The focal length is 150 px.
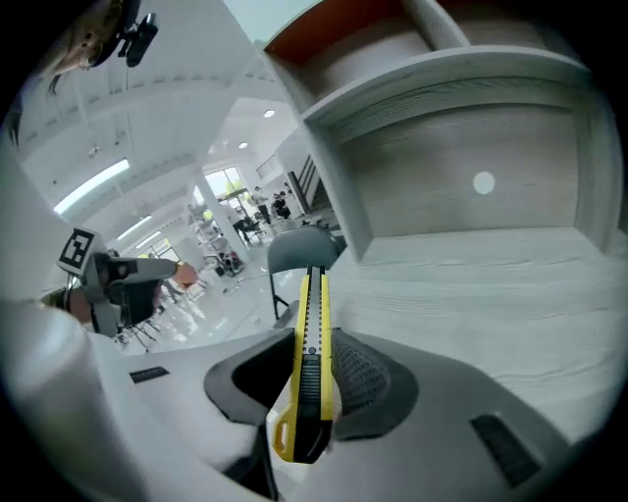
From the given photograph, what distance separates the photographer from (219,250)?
3.253 metres

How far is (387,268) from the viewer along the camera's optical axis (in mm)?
291

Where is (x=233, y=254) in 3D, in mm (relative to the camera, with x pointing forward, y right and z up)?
(3282, -1937, 8)

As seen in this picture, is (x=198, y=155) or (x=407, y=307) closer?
(x=407, y=307)

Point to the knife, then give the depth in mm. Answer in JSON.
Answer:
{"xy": [311, 362], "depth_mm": 93}

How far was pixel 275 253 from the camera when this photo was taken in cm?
72.4

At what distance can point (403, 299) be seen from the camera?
210 mm

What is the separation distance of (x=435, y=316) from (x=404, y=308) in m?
0.046

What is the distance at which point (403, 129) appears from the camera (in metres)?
0.231

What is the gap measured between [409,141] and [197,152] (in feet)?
12.573

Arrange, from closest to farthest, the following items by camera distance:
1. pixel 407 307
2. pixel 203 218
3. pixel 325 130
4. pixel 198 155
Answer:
pixel 407 307 → pixel 325 130 → pixel 198 155 → pixel 203 218

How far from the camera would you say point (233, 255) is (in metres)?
3.239

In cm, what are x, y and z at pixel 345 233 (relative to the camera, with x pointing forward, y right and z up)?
(31.5, 6.9, 4.5)

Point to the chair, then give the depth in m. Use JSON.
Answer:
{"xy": [300, 251], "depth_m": 0.625}

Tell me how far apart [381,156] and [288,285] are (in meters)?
1.827

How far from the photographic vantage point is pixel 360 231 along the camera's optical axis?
0.358 metres

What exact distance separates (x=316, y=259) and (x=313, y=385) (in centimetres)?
50.4

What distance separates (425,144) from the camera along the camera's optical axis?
0.227 metres
